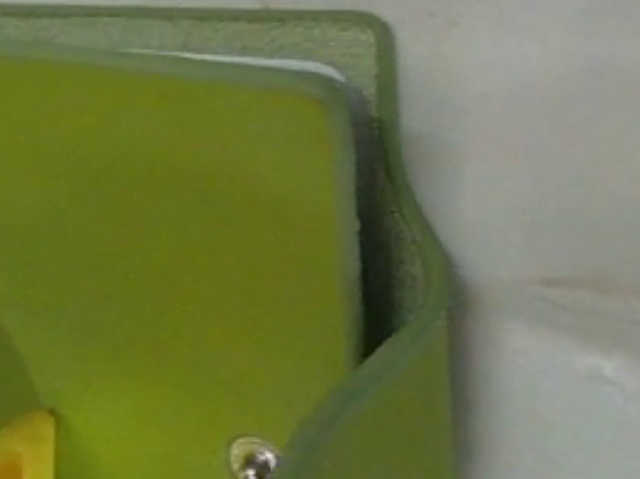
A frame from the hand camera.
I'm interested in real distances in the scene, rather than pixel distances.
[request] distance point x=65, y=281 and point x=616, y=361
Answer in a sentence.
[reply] The direct distance between point x=65, y=281 and point x=616, y=361 works out to 0.068 m.
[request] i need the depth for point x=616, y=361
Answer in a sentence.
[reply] Relative to the camera, point x=616, y=361 sits at a depth of 0.112 m.
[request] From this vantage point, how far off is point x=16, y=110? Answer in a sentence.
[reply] Looking through the camera, point x=16, y=110 is about 0.118 m away.
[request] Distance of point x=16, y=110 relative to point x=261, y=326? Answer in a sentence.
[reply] Point x=16, y=110 lies at a distance from point x=261, y=326 of about 0.040 m.
